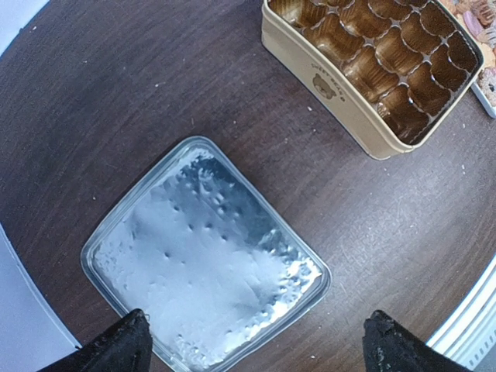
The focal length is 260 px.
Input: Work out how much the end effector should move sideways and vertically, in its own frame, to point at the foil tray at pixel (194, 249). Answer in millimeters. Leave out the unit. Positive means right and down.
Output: (-57, 53)
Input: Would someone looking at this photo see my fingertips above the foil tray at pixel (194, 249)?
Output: no
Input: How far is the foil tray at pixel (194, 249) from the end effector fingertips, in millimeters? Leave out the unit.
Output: 146
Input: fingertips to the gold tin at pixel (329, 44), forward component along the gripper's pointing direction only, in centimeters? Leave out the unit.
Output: 19.4
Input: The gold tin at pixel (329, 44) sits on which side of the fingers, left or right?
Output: right
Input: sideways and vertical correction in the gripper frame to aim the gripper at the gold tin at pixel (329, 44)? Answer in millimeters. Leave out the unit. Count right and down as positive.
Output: (69, -129)
